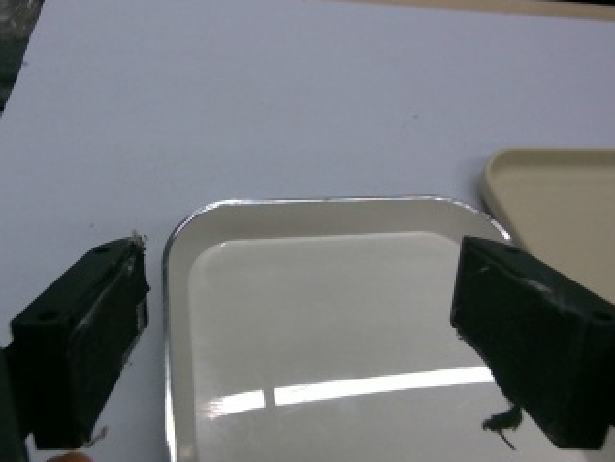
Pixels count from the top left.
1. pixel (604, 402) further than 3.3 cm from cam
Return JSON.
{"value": true}
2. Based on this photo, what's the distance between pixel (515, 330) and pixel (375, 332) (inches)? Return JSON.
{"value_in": 3.9}
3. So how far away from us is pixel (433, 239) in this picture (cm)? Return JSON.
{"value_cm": 22.1}
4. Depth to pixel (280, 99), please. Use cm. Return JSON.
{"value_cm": 26.7}
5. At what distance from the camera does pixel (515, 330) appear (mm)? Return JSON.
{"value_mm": 85}
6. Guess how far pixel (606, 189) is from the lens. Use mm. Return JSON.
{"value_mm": 277}
